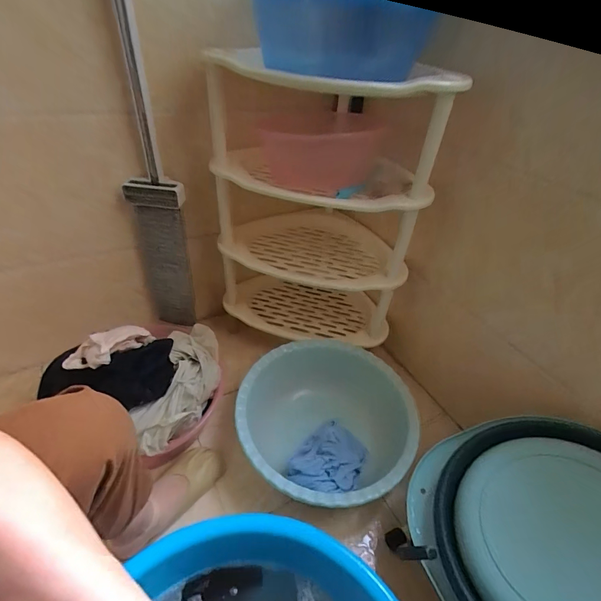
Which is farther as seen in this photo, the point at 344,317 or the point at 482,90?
the point at 344,317

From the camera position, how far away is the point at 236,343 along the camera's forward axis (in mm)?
1025

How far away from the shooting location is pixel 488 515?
523 millimetres

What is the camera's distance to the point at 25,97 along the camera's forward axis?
0.615m

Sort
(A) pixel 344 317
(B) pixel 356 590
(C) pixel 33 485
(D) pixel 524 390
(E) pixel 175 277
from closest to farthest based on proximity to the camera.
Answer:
(C) pixel 33 485 → (B) pixel 356 590 → (D) pixel 524 390 → (E) pixel 175 277 → (A) pixel 344 317

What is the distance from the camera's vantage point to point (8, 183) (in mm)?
655

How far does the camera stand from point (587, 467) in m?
0.513

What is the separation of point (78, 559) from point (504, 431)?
613 millimetres

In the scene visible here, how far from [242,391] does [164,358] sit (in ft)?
0.602

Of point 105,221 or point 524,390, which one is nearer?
point 524,390

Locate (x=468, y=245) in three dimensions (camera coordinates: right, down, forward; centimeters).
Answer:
(43.2, -14.1, 90.1)

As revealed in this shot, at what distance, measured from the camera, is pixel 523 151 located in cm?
63.2

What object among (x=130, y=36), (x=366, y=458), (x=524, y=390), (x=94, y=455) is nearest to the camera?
(x=94, y=455)

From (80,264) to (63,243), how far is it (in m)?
0.057

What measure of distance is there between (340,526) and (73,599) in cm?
58.4

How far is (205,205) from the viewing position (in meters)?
0.806

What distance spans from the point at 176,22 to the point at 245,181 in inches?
10.10

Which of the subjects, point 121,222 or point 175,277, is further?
point 175,277

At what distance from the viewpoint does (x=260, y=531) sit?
0.520 m

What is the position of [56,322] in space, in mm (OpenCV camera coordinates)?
(-575, 52, 826)

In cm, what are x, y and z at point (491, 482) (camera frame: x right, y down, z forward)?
(29.8, 28.3, 54.7)

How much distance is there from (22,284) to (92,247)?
16.1 cm

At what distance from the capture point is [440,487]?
0.589 metres
